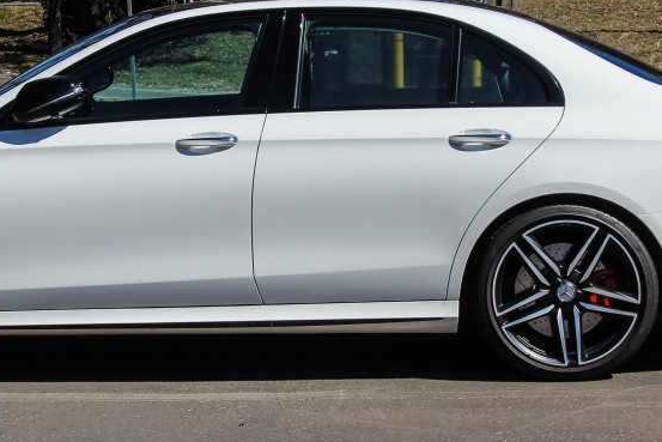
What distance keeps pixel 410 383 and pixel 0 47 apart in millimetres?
23469

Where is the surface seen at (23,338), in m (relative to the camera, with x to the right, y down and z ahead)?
(-1.49, 0.57, 6.97)

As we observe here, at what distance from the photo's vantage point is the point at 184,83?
6.14m

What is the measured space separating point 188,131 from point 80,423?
1.24 m

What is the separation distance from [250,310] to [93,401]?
731 mm

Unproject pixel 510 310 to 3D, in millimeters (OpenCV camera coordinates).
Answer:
(715, 357, 5981)

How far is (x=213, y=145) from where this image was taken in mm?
5823

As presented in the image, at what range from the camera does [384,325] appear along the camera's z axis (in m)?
5.96

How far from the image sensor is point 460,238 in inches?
232

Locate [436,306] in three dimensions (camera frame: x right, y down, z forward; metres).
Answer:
(0.42, 0.34, 5.96)

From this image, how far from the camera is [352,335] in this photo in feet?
22.9

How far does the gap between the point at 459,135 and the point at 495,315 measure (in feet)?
2.41

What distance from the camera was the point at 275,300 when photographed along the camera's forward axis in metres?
5.91

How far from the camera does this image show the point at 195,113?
5928 mm

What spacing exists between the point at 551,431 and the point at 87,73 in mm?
2344

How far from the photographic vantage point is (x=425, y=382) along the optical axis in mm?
6111

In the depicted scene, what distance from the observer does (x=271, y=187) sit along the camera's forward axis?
582 cm

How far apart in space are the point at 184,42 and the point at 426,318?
1.52 meters
